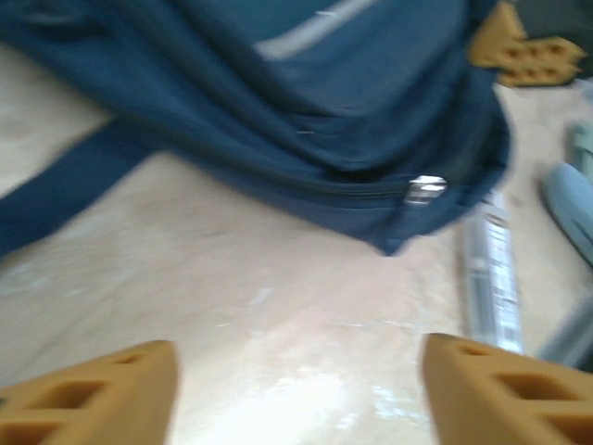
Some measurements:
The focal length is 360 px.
Prompt: distance camera pixel (464, 184)
Tell me briefly.
Response: 22.0 cm.

Prompt: distance camera the backpack near (279, 121)
Tell me briefly.
Response: 16.9 cm.

Prompt: distance camera pixel (445, 310)
Tell me briefly.
Response: 26.3 cm.

Prompt: distance camera the pencil case near (574, 198)
Tell me briefly.
Response: 36.1 cm.

Prompt: distance camera pixel (448, 390)
Tell me briefly.
Response: 8.0 cm.

Prompt: distance camera pixel (361, 121)
Tell me briefly.
Response: 19.2 cm.

Prompt: How much distance separates the camera from the white-and-black bar near (490, 269)? Tell me briefly.
Response: Roughly 27.4 cm.

Prompt: Say how far the backpack near (279, 121) is from the pencil case near (574, 198). Tell me briefly.
Response: About 34.7 cm.

